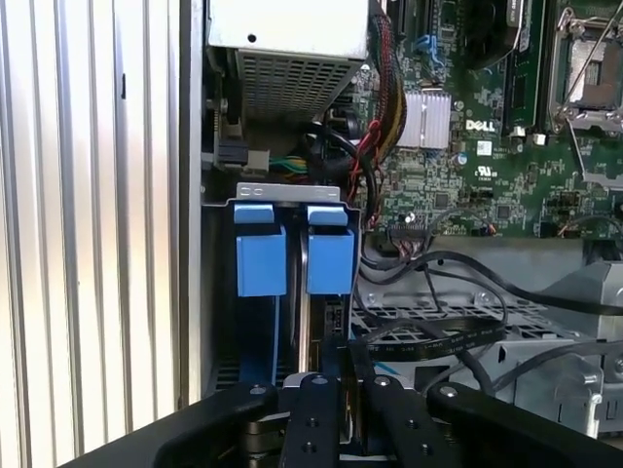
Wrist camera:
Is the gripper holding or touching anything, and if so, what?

Can't tell for sure; its tips are over the drive bay.

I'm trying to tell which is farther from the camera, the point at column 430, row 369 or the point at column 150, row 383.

point at column 150, row 383

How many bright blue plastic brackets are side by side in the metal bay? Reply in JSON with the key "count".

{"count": 2}

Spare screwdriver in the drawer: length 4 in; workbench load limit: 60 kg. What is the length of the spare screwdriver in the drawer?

4 in

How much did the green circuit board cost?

Can't tell from the photo.

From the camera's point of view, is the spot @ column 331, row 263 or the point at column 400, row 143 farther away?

point at column 400, row 143

